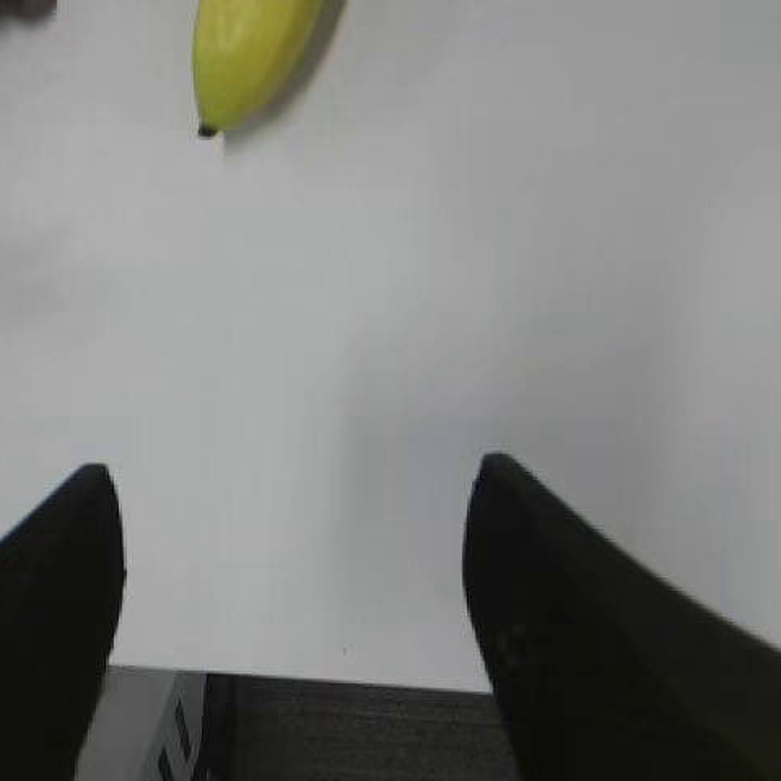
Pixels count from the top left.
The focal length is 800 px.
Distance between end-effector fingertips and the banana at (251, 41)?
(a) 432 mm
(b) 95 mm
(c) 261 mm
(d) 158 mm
(d)
